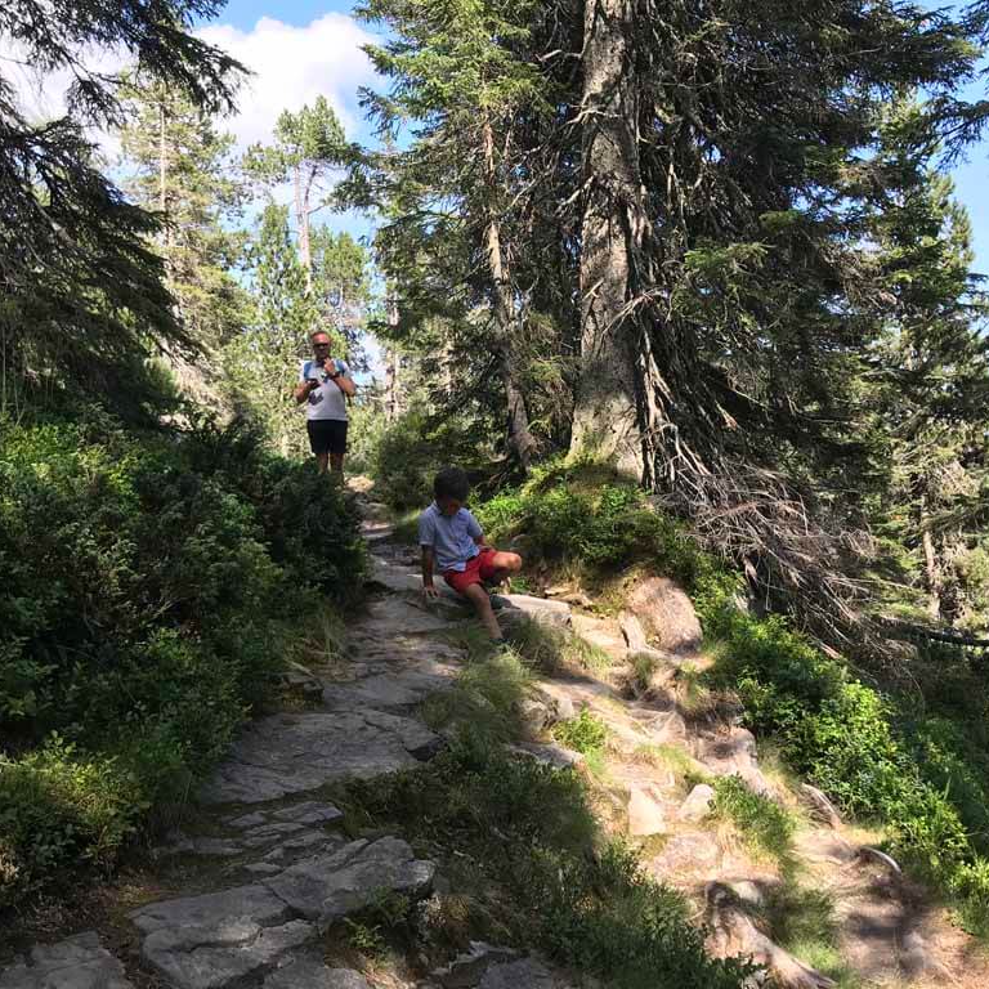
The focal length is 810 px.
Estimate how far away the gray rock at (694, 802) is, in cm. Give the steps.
Opposite edges: (697, 783), (697, 822)
Actual size ≈ 28.4 cm
Size in pixels = 822 − 783 = 39 px
Distance = focal length × actual size / size in pixels = 810 × 28.4 / 39 = 589.8 cm
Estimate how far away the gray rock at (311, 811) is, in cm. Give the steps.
Opposite edges: (272, 813), (342, 813)
Actual size ≈ 35.2 cm
Size in pixels = 342 − 272 = 70 px
Distance = focal length × actual size / size in pixels = 810 × 35.2 / 70 = 407.3 cm
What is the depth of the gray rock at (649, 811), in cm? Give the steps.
Opposite edges: (636, 786), (636, 837)
Actual size ≈ 35.2 cm
Size in pixels = 837 − 786 = 51 px
Distance = focal length × actual size / size in pixels = 810 × 35.2 / 51 = 559.1 cm
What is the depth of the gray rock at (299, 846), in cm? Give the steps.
Opposite edges: (264, 860), (339, 833)
Actual size ≈ 36.9 cm
Size in pixels = √((339 − 264)² + (860 − 833)²) = 80 px
Distance = focal length × actual size / size in pixels = 810 × 36.9 / 80 = 373.6 cm
